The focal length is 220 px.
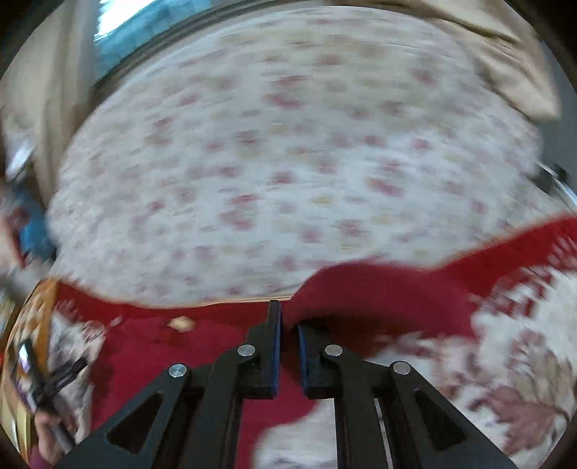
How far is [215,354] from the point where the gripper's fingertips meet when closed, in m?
0.242

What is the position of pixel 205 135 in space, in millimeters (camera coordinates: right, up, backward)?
(-143, 202, -341)

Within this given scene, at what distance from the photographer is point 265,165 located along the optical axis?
357 millimetres

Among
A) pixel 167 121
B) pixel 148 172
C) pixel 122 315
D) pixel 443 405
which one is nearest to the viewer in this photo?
pixel 443 405

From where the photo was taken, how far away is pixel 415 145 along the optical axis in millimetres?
311

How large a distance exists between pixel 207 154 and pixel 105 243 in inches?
15.66

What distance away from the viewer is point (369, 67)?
0.836 feet

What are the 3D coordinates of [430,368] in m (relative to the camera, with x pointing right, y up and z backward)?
(0.197, -0.163, -0.220)

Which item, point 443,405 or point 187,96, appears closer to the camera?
point 443,405

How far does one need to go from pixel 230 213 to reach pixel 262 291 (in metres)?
0.151

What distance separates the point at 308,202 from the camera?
0.352 meters

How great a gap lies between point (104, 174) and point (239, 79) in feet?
1.337

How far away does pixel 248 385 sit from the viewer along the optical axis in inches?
2.39

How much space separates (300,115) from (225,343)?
386 mm

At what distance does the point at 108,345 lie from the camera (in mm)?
326

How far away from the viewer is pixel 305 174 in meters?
0.353

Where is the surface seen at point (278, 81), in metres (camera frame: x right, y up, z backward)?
(-0.010, 0.276, -0.289)

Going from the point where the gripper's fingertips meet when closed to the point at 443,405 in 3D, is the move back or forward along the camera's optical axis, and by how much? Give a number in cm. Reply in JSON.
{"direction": "back", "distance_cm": 9.1}

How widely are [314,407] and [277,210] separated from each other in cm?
29.9

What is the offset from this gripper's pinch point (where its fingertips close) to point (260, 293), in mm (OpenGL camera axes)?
(-46, -45, -266)

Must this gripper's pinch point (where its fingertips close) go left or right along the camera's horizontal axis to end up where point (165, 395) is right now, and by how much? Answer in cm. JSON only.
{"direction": "left", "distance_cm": 3.5}

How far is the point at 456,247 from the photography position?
307mm

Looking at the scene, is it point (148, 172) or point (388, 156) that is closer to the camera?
point (388, 156)

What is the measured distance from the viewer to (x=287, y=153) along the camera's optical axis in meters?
0.347

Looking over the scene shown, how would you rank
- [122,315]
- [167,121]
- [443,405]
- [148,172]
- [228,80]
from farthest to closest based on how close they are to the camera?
[122,315] > [148,172] > [167,121] > [228,80] > [443,405]

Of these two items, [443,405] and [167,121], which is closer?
[443,405]

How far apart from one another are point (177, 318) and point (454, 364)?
47.3cm
